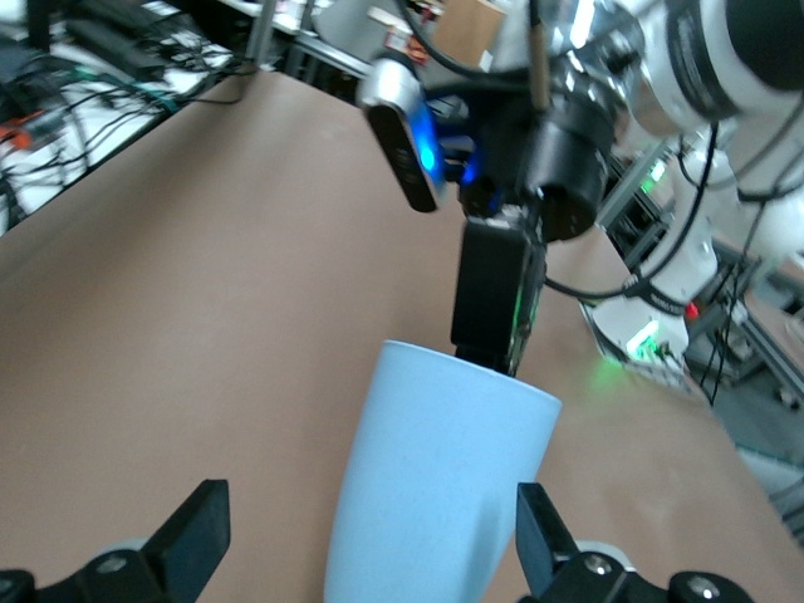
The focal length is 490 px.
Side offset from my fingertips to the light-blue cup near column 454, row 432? 2.7 centimeters right
